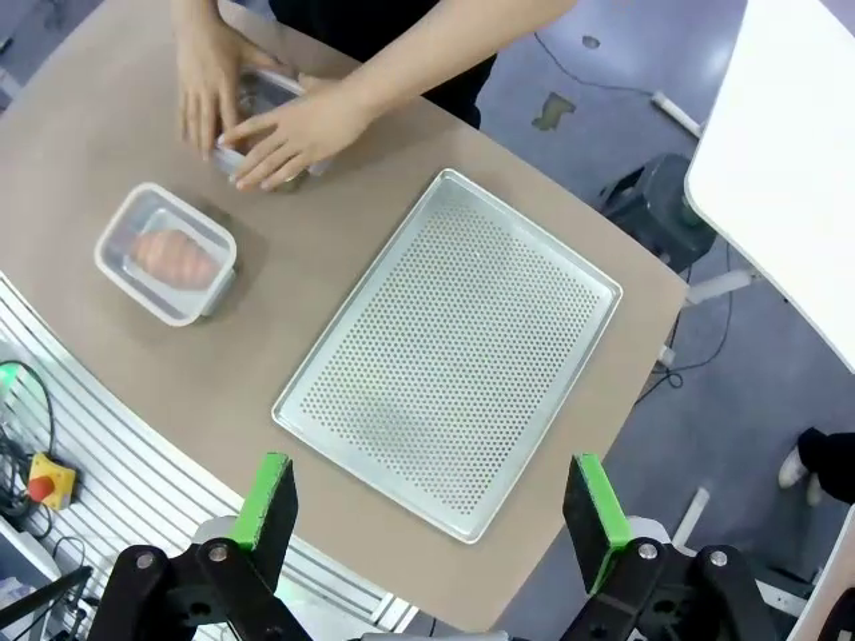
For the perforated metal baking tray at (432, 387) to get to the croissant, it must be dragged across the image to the left.
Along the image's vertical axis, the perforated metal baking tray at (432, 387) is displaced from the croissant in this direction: down.
